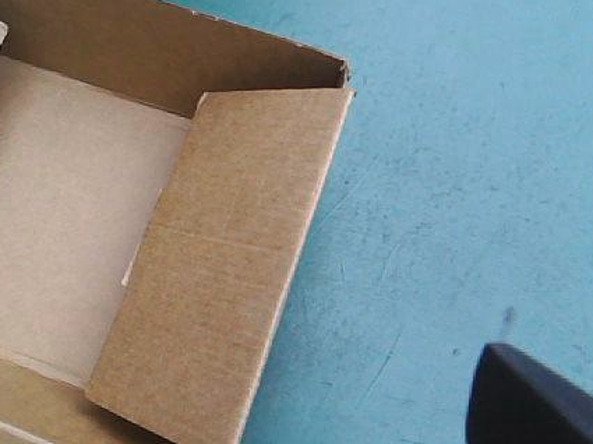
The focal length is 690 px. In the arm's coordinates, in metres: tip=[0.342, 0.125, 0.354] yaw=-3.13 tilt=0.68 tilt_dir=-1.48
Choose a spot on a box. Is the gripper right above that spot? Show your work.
Box: pixel (105, 240)
Going straight down, the gripper lands at: (235, 416)
Offset right in the picture: about -0.081 m
Offset up in the picture: about 0.102 m
Picture right, in the arm's axes = (cos(yaw), sin(yaw)) = (cos(-3.13), sin(-3.13)) = (-1.000, -0.012)
Picture up, in the arm's axes = (-sin(yaw), cos(yaw)) = (0.012, -1.000)
Move = offset right * picture right + offset up * picture up = -0.081 * (-1.000, -0.012) + 0.102 * (0.012, -1.000) = (0.082, -0.101) m
Target = tip + move = (0.342, 0.125) + (0.082, -0.101) = (0.424, 0.024) m
Length of the move = sqrt(0.082^2 + (-0.101)^2) = 0.130 m
Lined up (within 0.02 m)? 0.130 >= 0.02, so no
